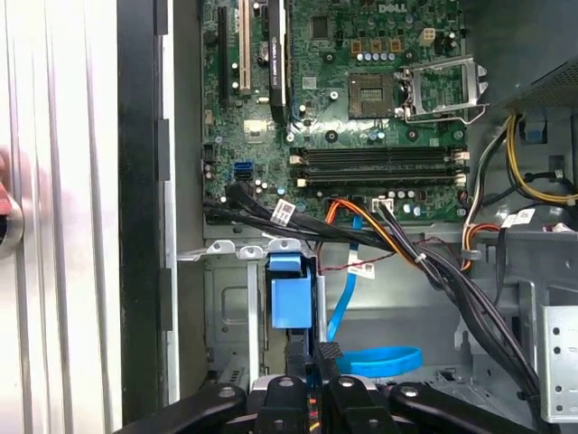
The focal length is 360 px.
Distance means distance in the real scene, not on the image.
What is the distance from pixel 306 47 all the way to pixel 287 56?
3.22 inches

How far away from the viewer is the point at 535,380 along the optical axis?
0.215m

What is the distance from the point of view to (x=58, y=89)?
360 millimetres

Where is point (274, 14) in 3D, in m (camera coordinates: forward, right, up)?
(0.271, -0.010, 0.157)

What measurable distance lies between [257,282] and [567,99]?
0.951 feet

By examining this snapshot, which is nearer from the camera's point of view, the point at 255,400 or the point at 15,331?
the point at 255,400

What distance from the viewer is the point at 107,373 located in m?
0.356

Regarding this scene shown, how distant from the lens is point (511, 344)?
22.9 centimetres

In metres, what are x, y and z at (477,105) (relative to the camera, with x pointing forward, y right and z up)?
(0.308, 0.165, 0.100)

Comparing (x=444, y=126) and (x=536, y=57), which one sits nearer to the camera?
(x=536, y=57)

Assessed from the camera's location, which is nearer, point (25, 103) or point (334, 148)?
point (334, 148)

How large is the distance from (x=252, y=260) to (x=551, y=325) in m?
0.162

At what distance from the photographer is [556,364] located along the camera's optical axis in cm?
18.6

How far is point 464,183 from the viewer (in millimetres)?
334

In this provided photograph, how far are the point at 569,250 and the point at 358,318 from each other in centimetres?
18.7

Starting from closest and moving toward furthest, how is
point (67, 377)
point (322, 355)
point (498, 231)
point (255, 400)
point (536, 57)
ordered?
point (255, 400) < point (322, 355) < point (536, 57) < point (498, 231) < point (67, 377)

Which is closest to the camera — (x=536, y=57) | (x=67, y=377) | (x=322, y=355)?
(x=322, y=355)

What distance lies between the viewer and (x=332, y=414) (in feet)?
0.345

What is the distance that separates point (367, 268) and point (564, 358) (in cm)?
13.8

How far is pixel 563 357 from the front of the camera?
0.612ft

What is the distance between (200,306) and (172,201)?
0.175 meters

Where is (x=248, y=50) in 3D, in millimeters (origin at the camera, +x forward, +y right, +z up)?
(328, -35, 157)

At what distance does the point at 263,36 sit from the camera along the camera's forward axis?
33.7cm
